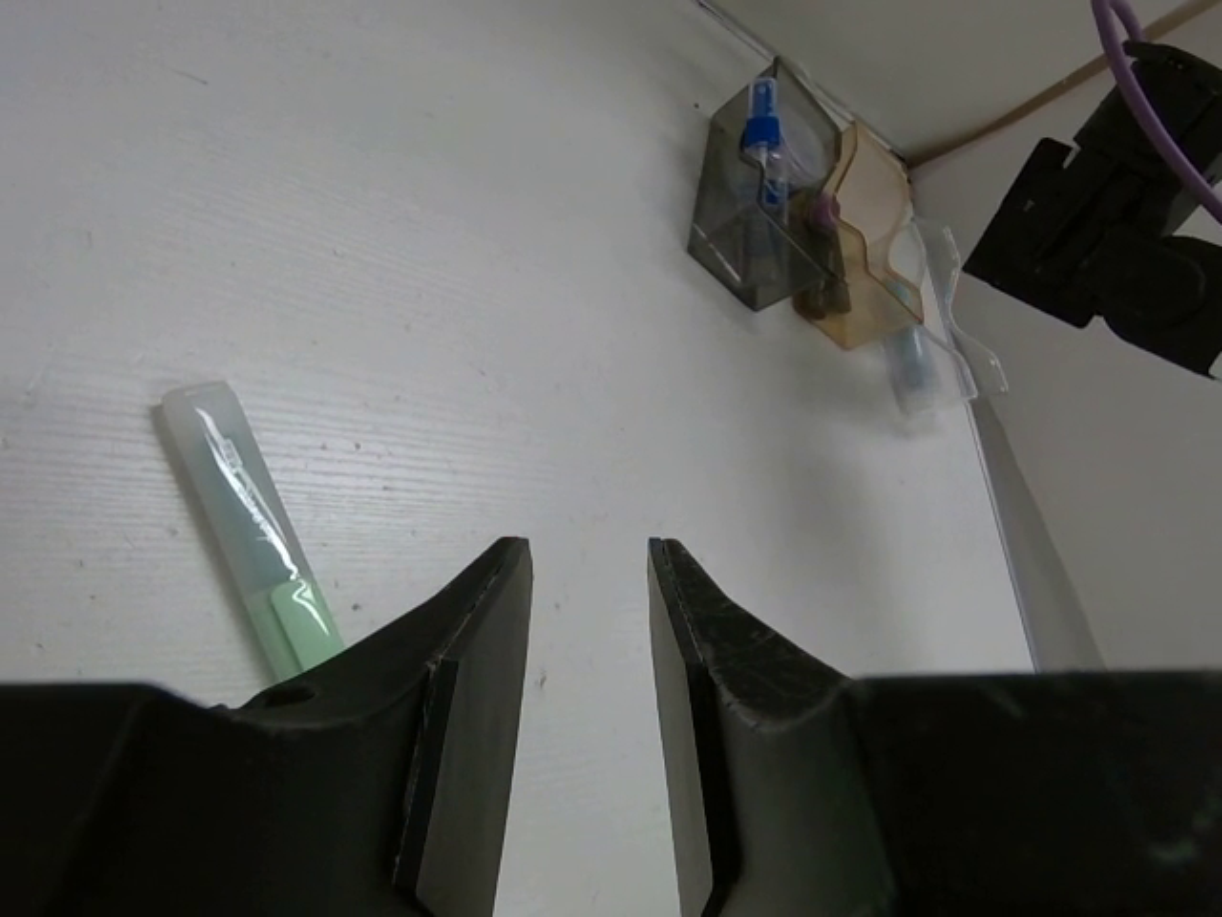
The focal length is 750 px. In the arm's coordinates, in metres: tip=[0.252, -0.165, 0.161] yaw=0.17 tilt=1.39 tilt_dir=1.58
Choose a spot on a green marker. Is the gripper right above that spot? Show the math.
Green marker: at (205, 419)
Going straight down, the gripper lands at: (302, 661)
Offset right in the image ≈ -0.049 m
Offset up in the image ≈ 0.073 m
Image right, in the arm's axes = (cos(yaw), sin(yaw)) = (cos(0.17), sin(0.17)) = (0.986, 0.169)
Image up, in the arm's axes = (-sin(yaw), cos(yaw)) = (-0.169, 0.986)
Move = offset right · image right + offset up · image up = -0.049 · (0.986, 0.169) + 0.073 · (-0.169, 0.986) = (-0.061, 0.064) m
Target = tip + move = (0.252, -0.165) + (-0.061, 0.064) = (0.191, -0.101) m
Length of the move = √((-0.061)² + 0.064²) = 0.088 m
Lined up (within 0.02 m)? 0.088 ≥ 0.02, so no
